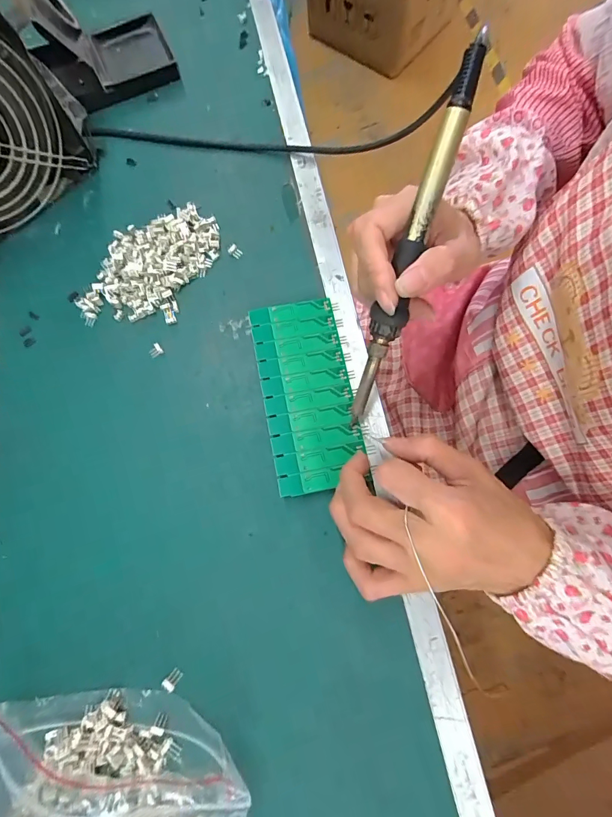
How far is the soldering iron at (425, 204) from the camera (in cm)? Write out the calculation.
Opposite edges: (488, 42), (352, 418)
Real span across the view ≈ 22.6 cm
Apparent span = √((488 − 352)² + (418 − 42)²) = 400 px
Focal length ≈ 380 px
Depth = focal length × real span / apparent span = 380 × 22.6 / 400 = 21.5 cm
